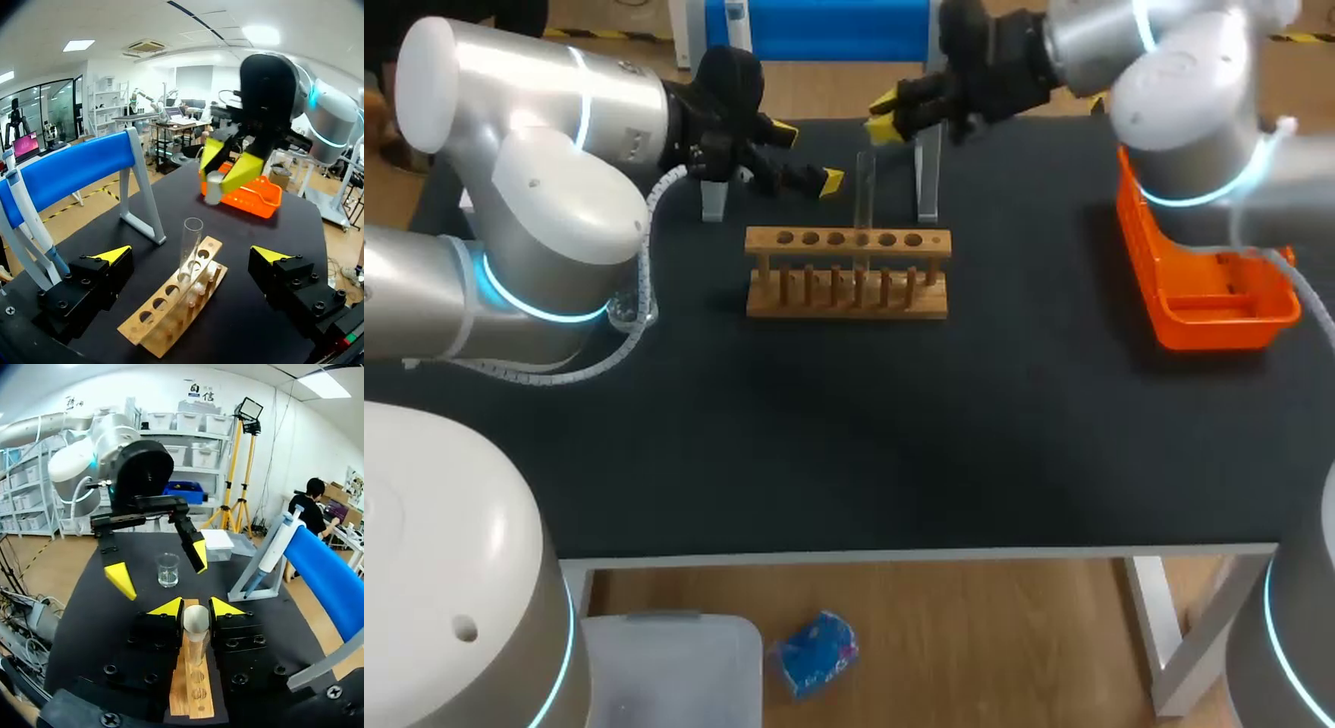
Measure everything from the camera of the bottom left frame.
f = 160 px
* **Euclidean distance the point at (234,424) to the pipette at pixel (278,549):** 1.78m
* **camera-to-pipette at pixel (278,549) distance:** 0.26m
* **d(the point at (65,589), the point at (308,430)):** 4.19m
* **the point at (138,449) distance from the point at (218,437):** 1.71m
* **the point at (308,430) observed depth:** 1.57m
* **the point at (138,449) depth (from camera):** 0.14m
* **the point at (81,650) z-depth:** 0.26m
